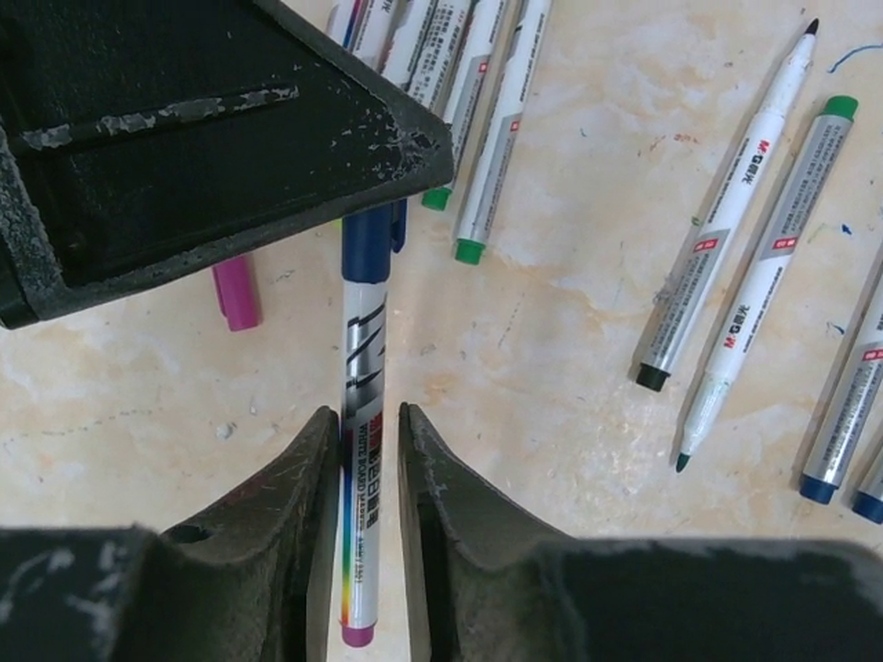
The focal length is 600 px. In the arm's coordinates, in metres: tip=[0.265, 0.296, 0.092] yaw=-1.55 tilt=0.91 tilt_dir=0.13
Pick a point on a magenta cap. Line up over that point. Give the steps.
Magenta cap: at (233, 302)
Where the gripper would land: (370, 417)
Offset right in the image ≈ -0.061 m
Offset up in the image ≈ 0.034 m
Image right, in the arm's axes = (cos(yaw), sin(yaw)) = (cos(-1.55), sin(-1.55)) = (0.021, -1.000)
Image up, in the arm's axes = (-sin(yaw), cos(yaw)) = (1.000, 0.021)
Move = offset right × image right + offset up × image up = -0.061 × (0.021, -1.000) + 0.034 × (1.000, 0.021) = (0.033, 0.062) m
New position = tip + move = (0.265, 0.296) + (0.033, 0.062) = (0.298, 0.358) m
Distance to move = √(0.033² + 0.062²) = 0.070 m
Lined up before the move (within 0.02 m)? 0.070 ≥ 0.02, so no
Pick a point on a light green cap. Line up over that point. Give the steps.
Light green cap: at (469, 248)
Where the gripper would land: (370, 417)
Offset right in the image ≈ 0.025 m
Offset up in the image ≈ 0.052 m
Image right, in the arm's axes = (cos(yaw), sin(yaw)) = (cos(-1.55), sin(-1.55)) = (0.021, -1.000)
Image up, in the arm's axes = (-sin(yaw), cos(yaw)) = (1.000, 0.021)
Move = offset right × image right + offset up × image up = 0.025 × (0.021, -1.000) + 0.052 × (1.000, 0.021) = (0.053, -0.024) m
New position = tip + move = (0.265, 0.296) + (0.053, -0.024) = (0.318, 0.272) m
Distance to move = √(0.053² + (-0.024)²) = 0.058 m
Lined up before the move (within 0.02 m)? 0.058 ≥ 0.02, so no
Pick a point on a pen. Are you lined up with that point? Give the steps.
Pen: at (839, 433)
Where the gripper would land: (370, 417)
Offset right in the image ≈ 0.148 m
Offset up in the image ≈ -0.011 m
Image right, in the arm's axes = (cos(yaw), sin(yaw)) = (cos(-1.55), sin(-1.55)) = (0.021, -1.000)
Image up, in the arm's axes = (-sin(yaw), cos(yaw)) = (1.000, 0.021)
Move = offset right × image right + offset up × image up = 0.148 × (0.021, -1.000) + (-0.011) × (1.000, 0.021) = (-0.008, -0.148) m
New position = tip + move = (0.265, 0.296) + (-0.008, -0.148) = (0.257, 0.148) m
Distance to move = √((-0.008)² + (-0.148)²) = 0.148 m
Lined up (within 0.02 m)? 0.148 ≥ 0.02, so no
